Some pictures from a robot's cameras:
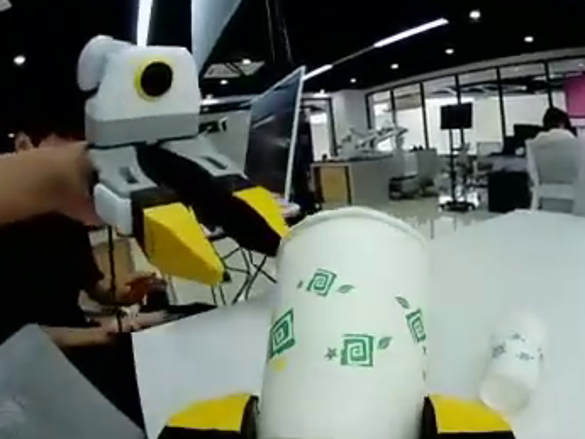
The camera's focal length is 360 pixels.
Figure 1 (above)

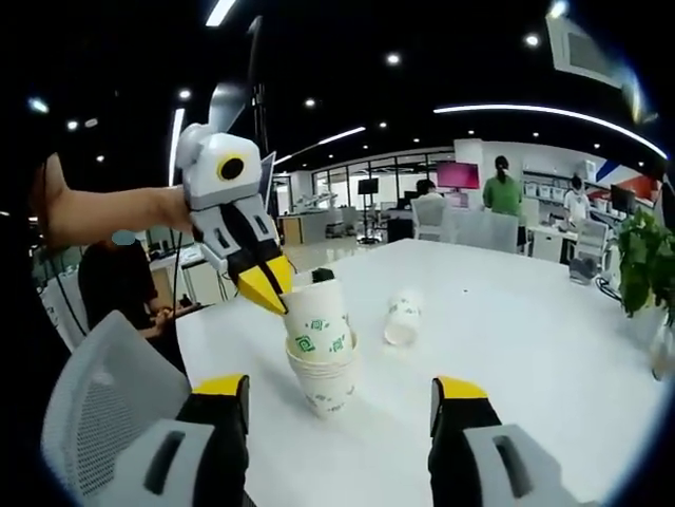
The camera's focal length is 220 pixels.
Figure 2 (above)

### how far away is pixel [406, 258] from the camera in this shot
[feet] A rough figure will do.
3 ft

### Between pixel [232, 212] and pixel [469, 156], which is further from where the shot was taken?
Pixel [469, 156]

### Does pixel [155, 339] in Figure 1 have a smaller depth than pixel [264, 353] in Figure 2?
No

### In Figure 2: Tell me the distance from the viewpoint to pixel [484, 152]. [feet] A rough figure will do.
11 ft

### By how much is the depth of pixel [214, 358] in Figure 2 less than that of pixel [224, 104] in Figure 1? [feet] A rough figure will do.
18 ft

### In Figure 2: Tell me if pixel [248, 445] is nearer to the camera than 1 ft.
Yes

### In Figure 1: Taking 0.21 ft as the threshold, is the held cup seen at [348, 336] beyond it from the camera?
Yes

